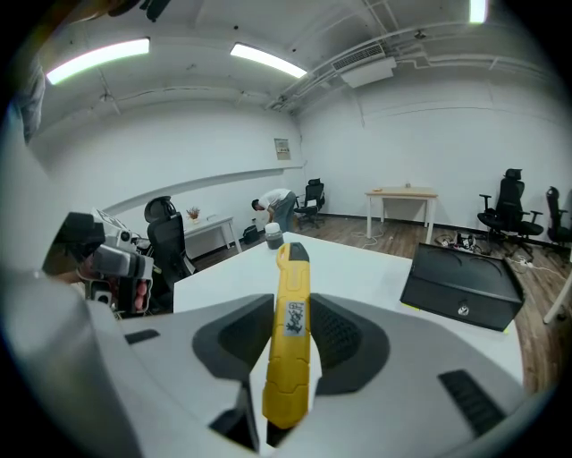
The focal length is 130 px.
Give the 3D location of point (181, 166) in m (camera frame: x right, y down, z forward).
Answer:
(-1.889, -1.024, 1.847)

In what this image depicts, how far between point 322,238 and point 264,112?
3194 millimetres

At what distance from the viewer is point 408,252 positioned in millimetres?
1405

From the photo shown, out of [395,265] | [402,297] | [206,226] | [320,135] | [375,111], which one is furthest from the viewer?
[320,135]

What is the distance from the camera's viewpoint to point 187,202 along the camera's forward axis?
81.32 inches

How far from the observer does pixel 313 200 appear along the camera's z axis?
115.27 inches

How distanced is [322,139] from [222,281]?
141.17 inches

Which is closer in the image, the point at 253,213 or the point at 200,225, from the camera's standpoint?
the point at 200,225

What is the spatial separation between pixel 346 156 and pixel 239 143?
231.9cm

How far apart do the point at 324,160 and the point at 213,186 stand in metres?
2.630

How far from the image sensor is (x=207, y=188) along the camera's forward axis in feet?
7.427

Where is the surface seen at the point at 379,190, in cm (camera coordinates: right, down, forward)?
(137.4, -55.3, 182.7)

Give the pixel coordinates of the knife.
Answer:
[289,336]

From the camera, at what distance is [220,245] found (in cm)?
255.0

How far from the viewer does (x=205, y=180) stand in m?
2.205

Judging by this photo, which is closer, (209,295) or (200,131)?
(209,295)

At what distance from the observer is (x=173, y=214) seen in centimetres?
85.4

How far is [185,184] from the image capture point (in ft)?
6.539
